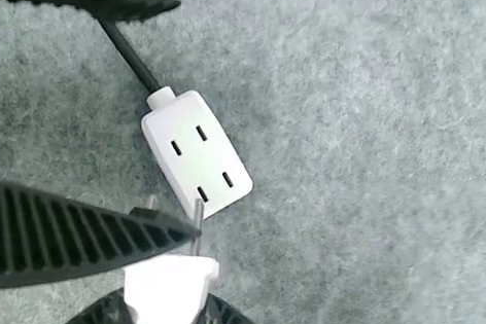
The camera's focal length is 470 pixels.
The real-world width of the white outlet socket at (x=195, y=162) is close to 3.1 cm.
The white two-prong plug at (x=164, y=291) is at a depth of 12.5 cm.
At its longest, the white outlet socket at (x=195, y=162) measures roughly 5.9 cm.
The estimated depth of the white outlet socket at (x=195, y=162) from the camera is 20.0 cm.
